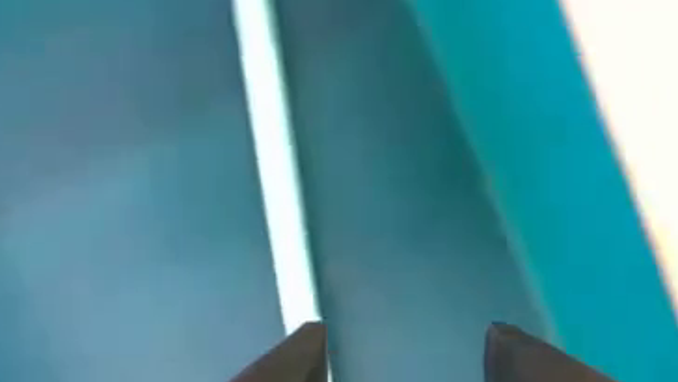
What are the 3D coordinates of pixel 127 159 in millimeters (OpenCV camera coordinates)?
(-56, -8, 163)

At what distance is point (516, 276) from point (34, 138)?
13.5 centimetres

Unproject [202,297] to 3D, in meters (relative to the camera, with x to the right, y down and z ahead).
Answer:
(-0.038, 0.030, 0.167)

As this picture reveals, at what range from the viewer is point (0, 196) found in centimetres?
16.5

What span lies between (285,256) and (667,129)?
109mm

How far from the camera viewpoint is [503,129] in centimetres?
15.4

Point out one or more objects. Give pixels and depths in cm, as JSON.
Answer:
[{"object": "thin pale stick", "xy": [278, 187], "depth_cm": 15.8}]

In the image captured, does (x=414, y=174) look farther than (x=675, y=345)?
Yes

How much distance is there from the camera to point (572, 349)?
0.544ft

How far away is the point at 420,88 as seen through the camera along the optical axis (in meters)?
0.161

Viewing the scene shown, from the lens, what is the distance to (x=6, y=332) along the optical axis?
16.8cm

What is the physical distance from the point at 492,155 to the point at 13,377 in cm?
14.7

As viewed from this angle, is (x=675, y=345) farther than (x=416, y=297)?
No

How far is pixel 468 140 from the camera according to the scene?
16.2cm

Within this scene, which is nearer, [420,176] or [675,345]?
[675,345]

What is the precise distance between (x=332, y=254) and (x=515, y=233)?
51 mm

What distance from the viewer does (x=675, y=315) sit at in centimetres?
10.2

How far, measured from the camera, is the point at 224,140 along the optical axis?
0.163 meters
